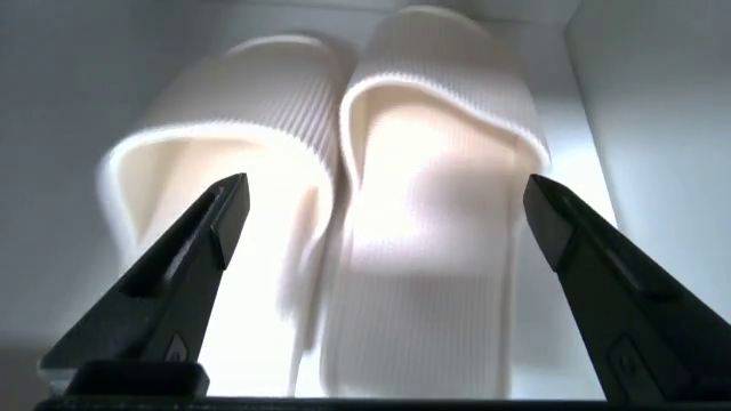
1. depth from camera for pixel (x=173, y=268)
Give it in cm. Roughly is fine. Spell it out.
Eight centimetres.
2. If I'm looking through this camera, how far away is pixel (x=715, y=324)? Give it in cm. Roughly is fine. Spell it out.
Seven centimetres.
3. Depth reading at pixel (x=696, y=338)? Give it in cm. Roughly is fine. Spell it out.
Seven centimetres.
4. Distance of pixel (x=580, y=293) from the lens? Give it in cm. Roughly is fine. Spell it out.
Nine centimetres.
